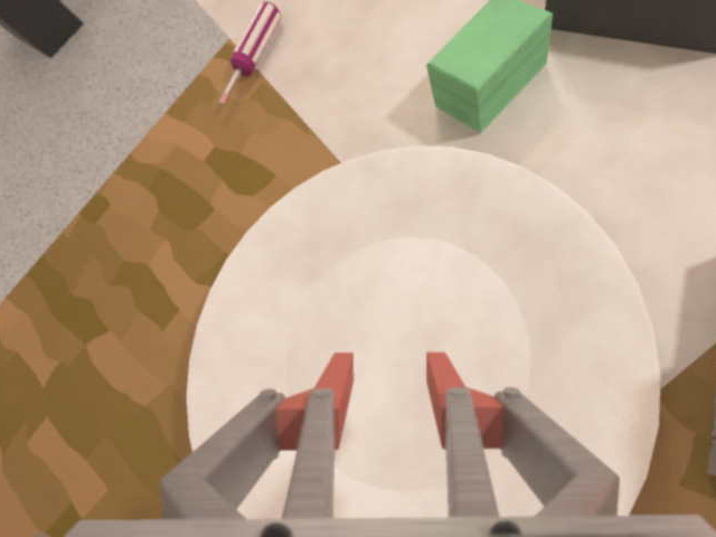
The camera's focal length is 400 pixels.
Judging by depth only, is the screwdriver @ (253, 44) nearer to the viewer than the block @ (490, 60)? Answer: no
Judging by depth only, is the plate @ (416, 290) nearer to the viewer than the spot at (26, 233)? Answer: yes
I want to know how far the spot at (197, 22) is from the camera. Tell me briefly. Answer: The spot at (197, 22) has a depth from the camera of 205.1 centimetres.
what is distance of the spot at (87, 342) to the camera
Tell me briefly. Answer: The spot at (87, 342) has a depth from the camera of 30.9 centimetres.
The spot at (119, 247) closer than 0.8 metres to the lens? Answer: yes
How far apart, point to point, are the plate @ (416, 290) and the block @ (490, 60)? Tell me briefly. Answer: Straight-line distance, the plate @ (416, 290) to the block @ (490, 60): 14.0 centimetres.
